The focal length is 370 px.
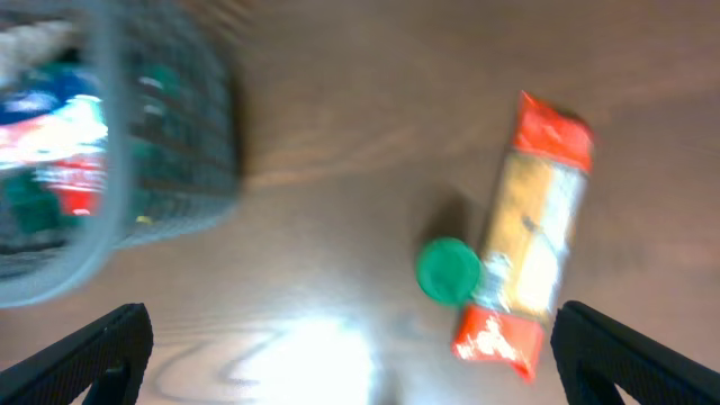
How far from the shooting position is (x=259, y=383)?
0.463m

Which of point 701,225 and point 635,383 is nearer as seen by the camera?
point 635,383

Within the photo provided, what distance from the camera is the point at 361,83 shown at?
471mm

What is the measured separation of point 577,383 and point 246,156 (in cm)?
45.4

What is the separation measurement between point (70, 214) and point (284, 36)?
0.345m

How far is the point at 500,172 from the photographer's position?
0.449 meters

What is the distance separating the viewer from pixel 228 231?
477 millimetres

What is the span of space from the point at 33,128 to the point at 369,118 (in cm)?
36.4

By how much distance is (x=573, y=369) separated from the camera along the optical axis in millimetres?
77

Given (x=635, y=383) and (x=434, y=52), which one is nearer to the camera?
(x=635, y=383)

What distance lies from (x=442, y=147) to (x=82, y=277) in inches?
15.02

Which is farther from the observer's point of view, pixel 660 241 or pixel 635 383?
pixel 660 241

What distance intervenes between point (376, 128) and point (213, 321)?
326 millimetres

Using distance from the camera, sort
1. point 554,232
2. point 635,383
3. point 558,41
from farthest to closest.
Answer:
1. point 558,41
2. point 554,232
3. point 635,383

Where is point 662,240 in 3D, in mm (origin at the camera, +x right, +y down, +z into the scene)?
(362, 47, 428)

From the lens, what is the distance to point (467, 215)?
45.0 centimetres

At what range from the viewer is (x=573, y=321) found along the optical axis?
8.1cm

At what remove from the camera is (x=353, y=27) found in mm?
476

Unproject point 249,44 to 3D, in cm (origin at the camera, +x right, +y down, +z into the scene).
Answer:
(-14.4, -21.0, 48.8)

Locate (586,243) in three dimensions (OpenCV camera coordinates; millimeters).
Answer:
(276, 52, 435)

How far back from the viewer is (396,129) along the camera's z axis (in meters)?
0.464

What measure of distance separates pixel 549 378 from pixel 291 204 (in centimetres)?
40.8

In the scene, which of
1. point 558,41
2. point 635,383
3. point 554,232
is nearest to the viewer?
point 635,383
